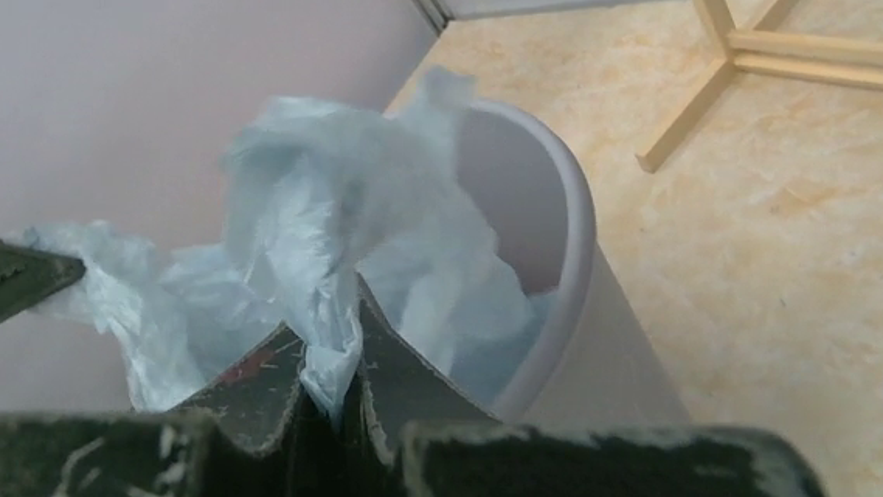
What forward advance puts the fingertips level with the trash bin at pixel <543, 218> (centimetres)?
About 13.3 cm.
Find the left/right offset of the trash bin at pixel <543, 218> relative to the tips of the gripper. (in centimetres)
Maybe 10.3 cm to the right.
